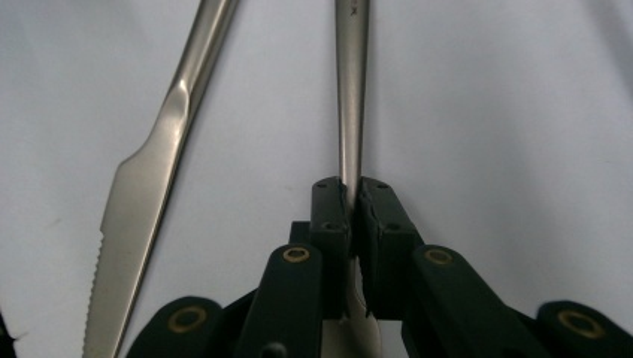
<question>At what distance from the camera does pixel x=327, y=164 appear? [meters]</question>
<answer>Roughly 0.110 m.</answer>
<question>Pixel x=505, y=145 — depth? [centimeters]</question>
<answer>Roughly 11.5 cm.</answer>
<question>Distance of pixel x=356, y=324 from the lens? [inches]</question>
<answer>Roughly 3.6 in.</answer>
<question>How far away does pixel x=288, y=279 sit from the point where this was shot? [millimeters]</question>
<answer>Roughly 62 mm.</answer>
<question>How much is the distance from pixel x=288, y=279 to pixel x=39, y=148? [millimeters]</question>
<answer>Roughly 119 mm.</answer>
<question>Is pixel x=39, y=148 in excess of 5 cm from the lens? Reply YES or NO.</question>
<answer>YES.</answer>
